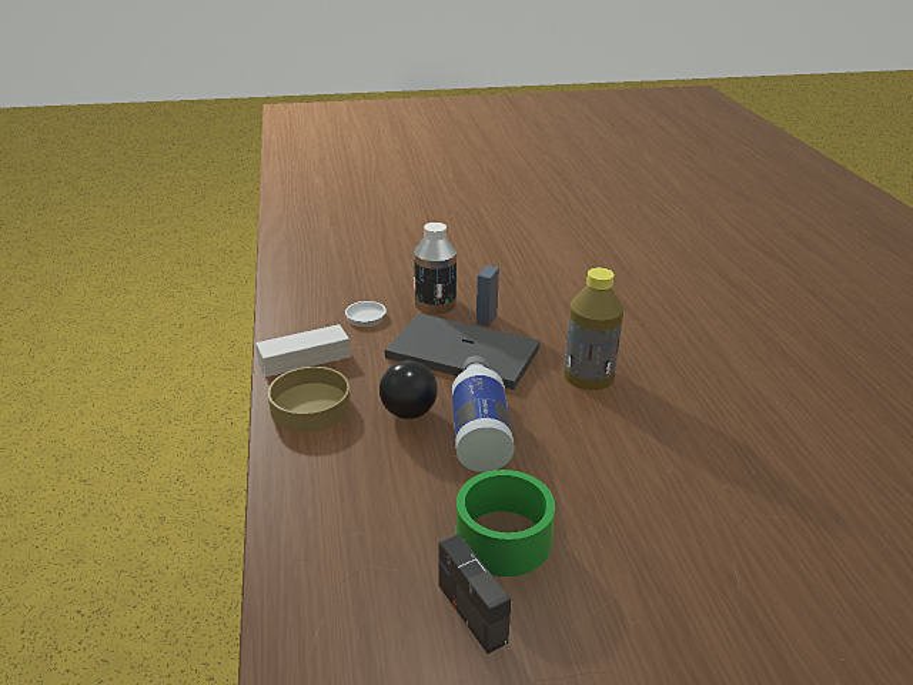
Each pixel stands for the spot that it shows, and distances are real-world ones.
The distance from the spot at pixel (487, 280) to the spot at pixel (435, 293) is 84 mm.
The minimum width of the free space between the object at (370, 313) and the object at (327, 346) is 43 mm.
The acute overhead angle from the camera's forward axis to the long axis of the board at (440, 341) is 68 degrees.
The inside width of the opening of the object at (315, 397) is 88 mm.
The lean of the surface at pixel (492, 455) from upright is 0 degrees.
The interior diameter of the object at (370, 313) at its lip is 52 mm.
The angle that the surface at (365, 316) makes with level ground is 5 degrees.
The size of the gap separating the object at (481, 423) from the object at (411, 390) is 17 mm.
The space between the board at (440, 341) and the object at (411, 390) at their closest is 61 mm.
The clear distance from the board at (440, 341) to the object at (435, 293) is 24 mm.
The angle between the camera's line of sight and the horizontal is 32 degrees.
